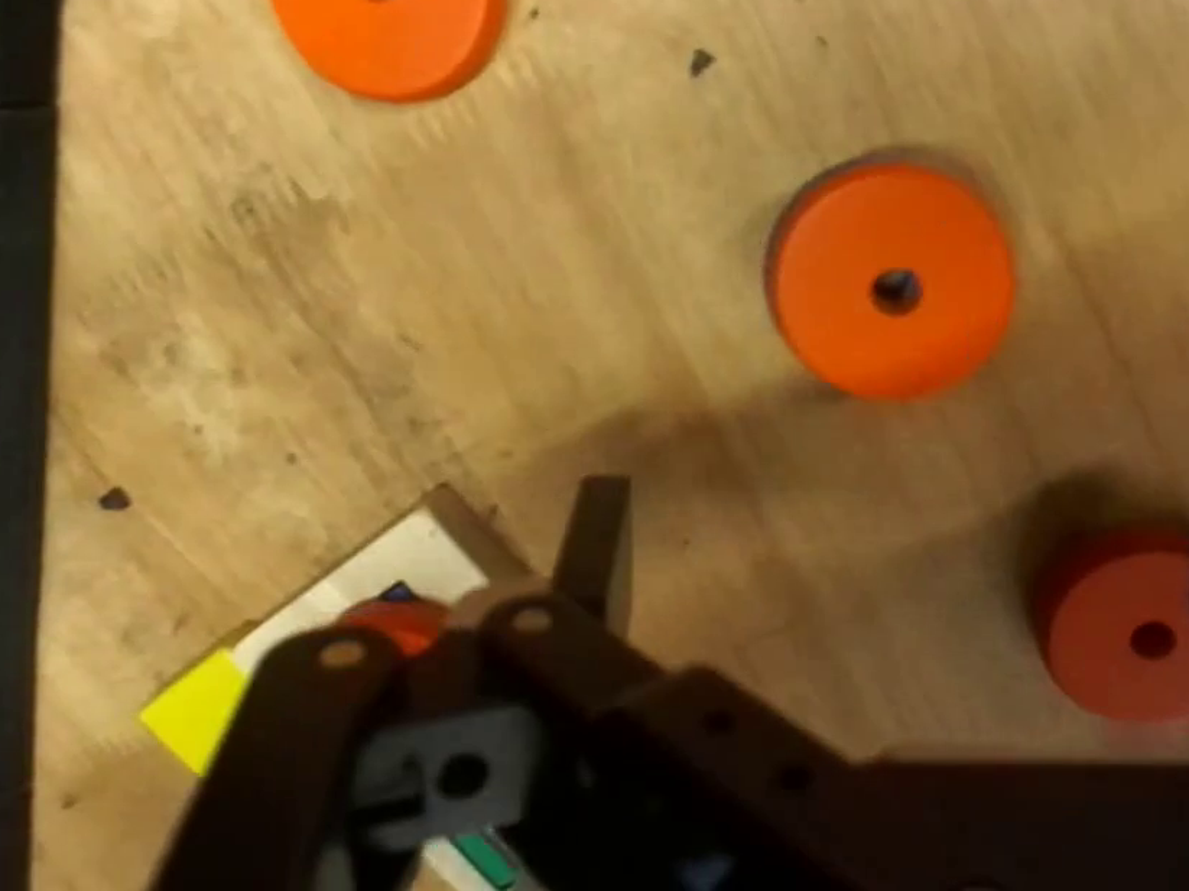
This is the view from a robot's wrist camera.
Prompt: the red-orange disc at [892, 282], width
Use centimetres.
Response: 3.6 cm

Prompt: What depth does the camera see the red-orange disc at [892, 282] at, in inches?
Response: 6.4 in

